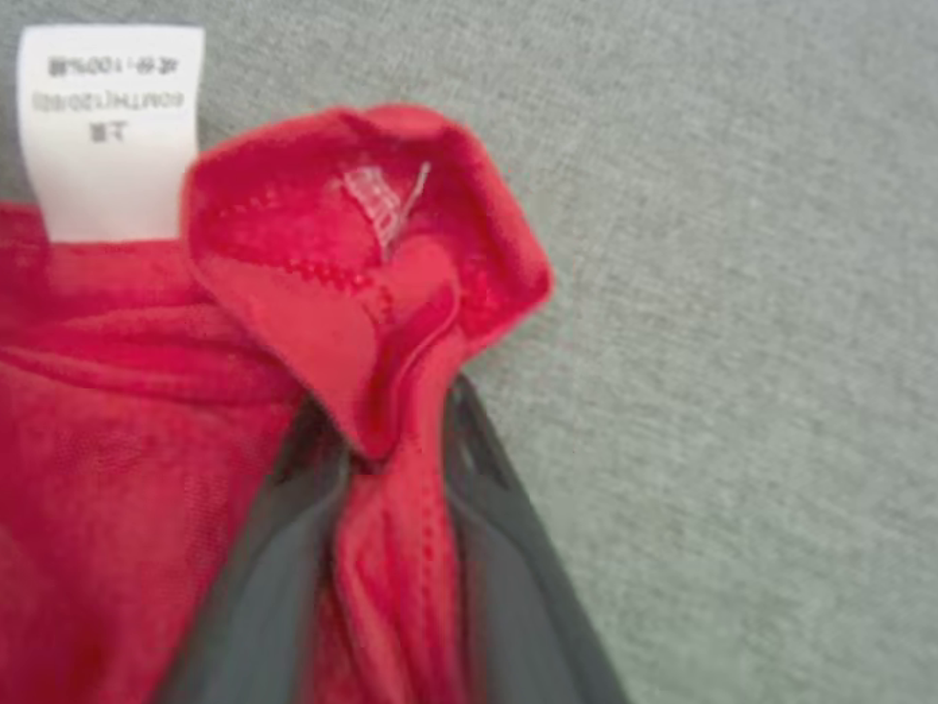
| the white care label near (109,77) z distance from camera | 8.5 centimetres |
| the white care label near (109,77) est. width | 2.3 centimetres |
